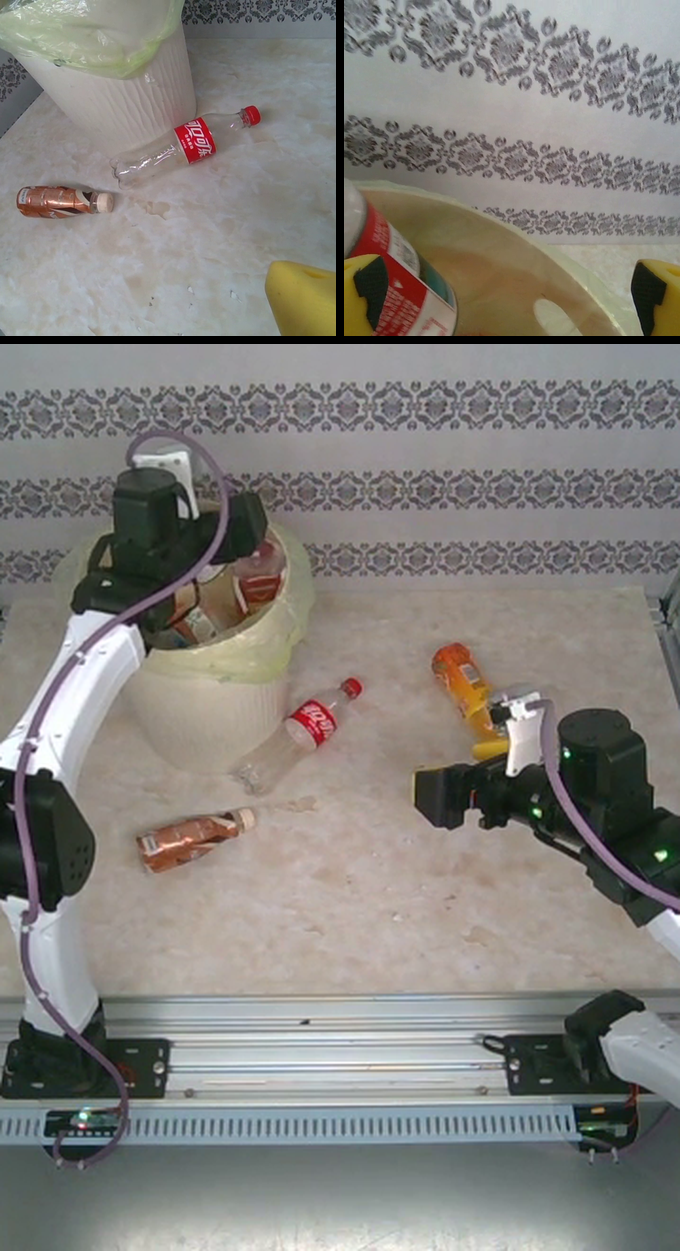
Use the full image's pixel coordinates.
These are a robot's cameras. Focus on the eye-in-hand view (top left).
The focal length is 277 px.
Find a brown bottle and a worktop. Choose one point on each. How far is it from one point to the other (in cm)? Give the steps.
Brown bottle: pixel (56, 201), depth ≈ 45.2 cm
Worktop: pixel (241, 231), depth ≈ 36.4 cm
Difference across the image ≈ 27.1 cm
Depth difference = 45.2 − 36.4 = 8.8 cm
Distance = √(difference across the image² + depth difference²) = √(27.1² + 8.8²) = 28.5 cm
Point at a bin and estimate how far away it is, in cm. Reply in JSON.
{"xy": [136, 91], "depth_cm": 36.3}
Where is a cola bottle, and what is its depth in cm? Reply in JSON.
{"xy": [185, 143], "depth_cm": 41.4}
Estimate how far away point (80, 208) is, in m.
0.449
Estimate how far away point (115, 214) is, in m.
0.456
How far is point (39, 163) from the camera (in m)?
0.608
